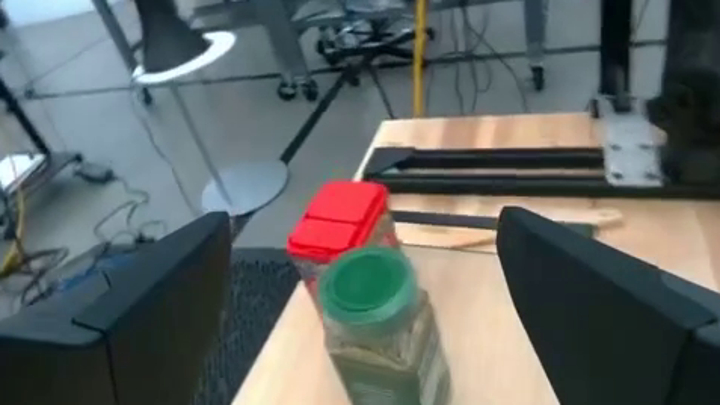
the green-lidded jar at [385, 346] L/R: right
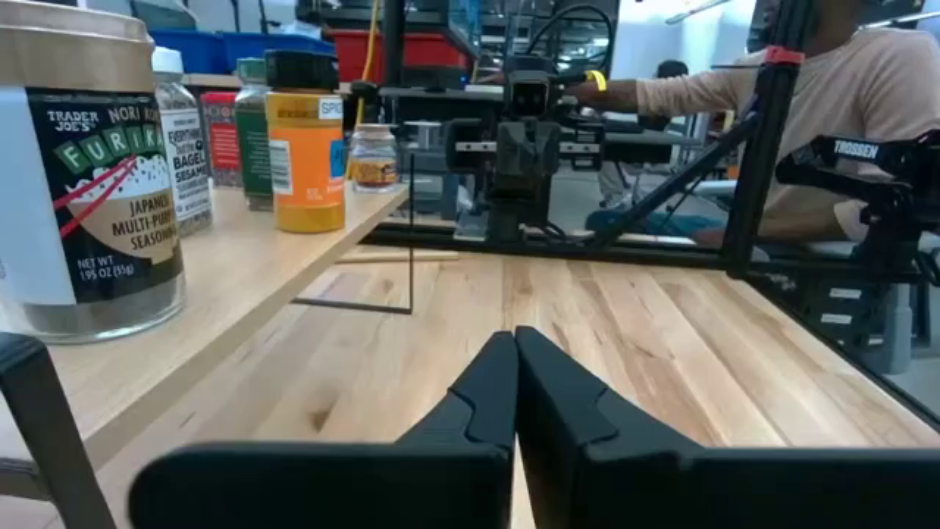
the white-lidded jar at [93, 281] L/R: left
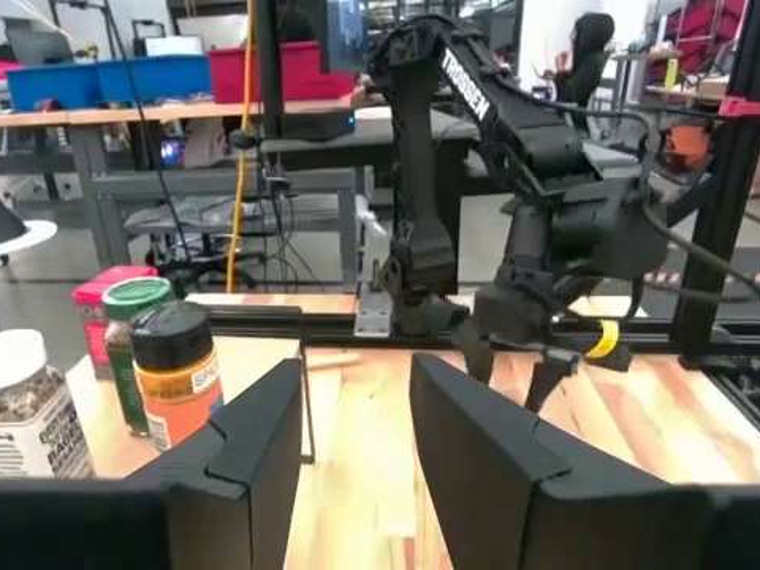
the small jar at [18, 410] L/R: left
